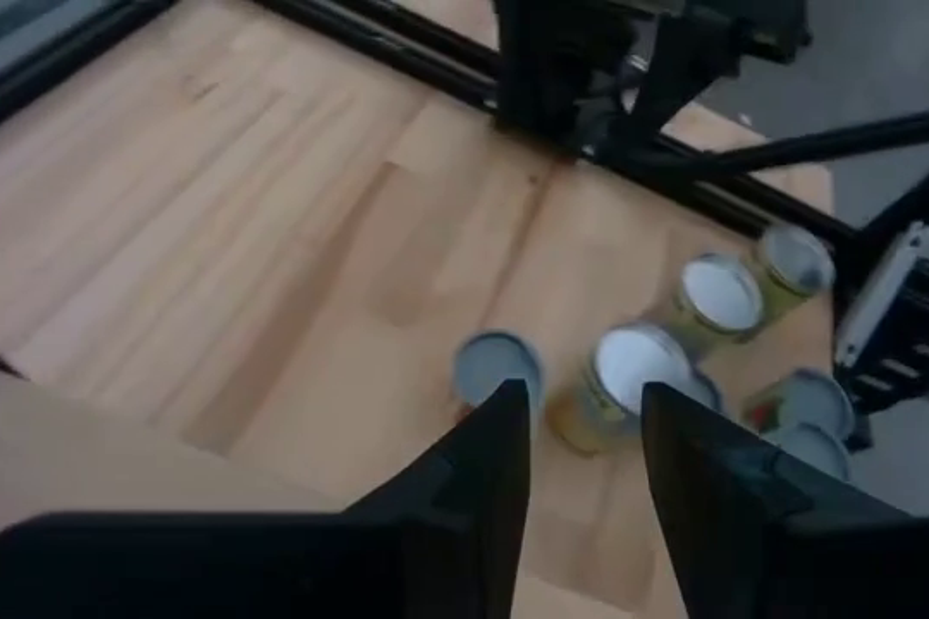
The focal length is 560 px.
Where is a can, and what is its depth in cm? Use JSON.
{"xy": [635, 358], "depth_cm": 36.9}
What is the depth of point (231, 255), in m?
0.42
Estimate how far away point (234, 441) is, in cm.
35.7
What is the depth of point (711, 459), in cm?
7.3
